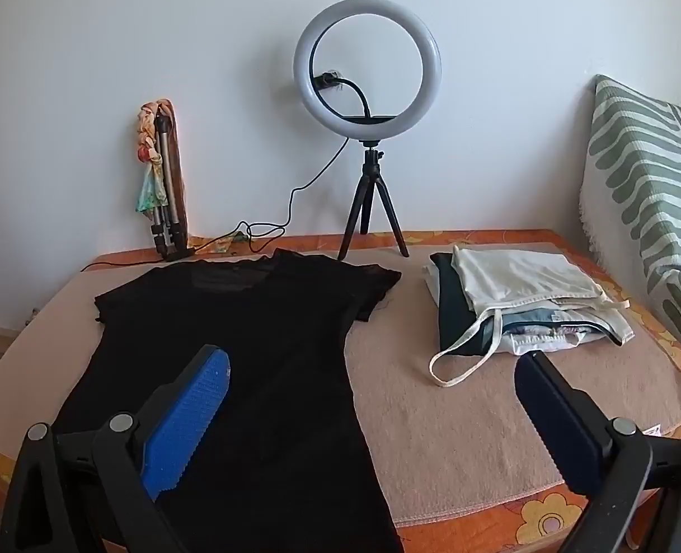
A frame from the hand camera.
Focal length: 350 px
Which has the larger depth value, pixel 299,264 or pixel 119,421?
pixel 299,264
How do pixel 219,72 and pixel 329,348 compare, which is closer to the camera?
pixel 329,348
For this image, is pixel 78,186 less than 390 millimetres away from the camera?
no
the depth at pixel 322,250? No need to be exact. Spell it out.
six hundred eighty-eight millimetres
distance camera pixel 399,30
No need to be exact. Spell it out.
five hundred forty millimetres
